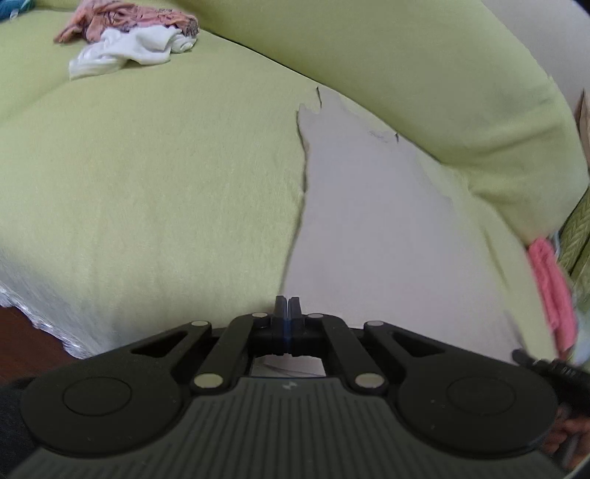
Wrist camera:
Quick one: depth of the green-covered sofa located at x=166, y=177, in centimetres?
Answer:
I'd estimate 21.2 centimetres.
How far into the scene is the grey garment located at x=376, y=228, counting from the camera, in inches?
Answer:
Approximately 12.0 inches.
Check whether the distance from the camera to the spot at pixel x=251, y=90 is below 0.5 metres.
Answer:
yep
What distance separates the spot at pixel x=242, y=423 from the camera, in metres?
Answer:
0.047 metres from the camera.
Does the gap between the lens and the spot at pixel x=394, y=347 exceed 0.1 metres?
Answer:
nope
